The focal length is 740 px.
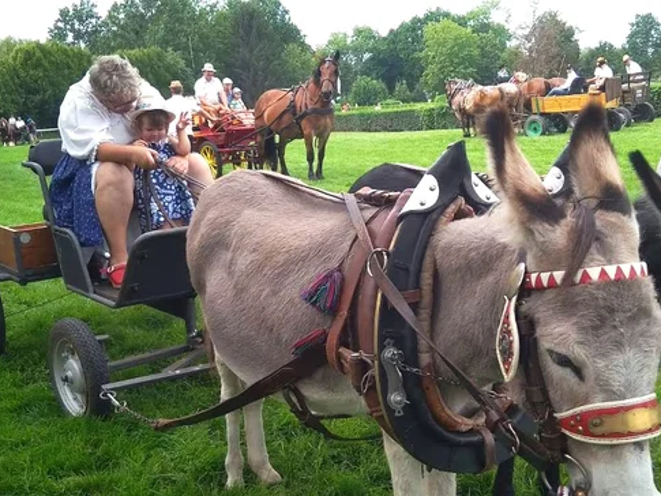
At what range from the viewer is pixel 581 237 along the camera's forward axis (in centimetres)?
178

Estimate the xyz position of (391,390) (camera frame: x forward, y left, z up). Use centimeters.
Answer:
(216, -18, -41)

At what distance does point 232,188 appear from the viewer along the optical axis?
3553 millimetres

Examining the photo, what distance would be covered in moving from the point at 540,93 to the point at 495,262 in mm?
25288

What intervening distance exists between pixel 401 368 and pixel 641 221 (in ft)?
3.30

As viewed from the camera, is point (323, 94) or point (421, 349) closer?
point (421, 349)

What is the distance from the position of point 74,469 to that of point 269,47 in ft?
243

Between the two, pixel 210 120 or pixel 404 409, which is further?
pixel 210 120

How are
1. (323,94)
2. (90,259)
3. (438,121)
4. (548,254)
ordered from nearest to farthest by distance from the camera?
1. (548,254)
2. (90,259)
3. (323,94)
4. (438,121)

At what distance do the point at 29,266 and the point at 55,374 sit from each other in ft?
2.57

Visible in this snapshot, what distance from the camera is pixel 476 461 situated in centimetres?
221

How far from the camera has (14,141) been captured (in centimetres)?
4105

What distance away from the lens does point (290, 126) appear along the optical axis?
16.1 m

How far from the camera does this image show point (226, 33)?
250 feet

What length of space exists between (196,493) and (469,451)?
217 centimetres

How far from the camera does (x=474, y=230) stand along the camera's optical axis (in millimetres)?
2193

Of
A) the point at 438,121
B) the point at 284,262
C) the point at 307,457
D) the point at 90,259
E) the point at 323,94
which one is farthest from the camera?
the point at 438,121

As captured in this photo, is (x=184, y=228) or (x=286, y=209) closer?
(x=286, y=209)

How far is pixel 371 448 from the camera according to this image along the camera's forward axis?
14.1 ft

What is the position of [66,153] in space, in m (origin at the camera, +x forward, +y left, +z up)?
(5.24, 1.86, 0.67)

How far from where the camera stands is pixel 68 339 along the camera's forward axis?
182 inches

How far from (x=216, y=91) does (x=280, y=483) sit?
16952 mm

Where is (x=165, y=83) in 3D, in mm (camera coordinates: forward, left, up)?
(66694, 14820, 14762)
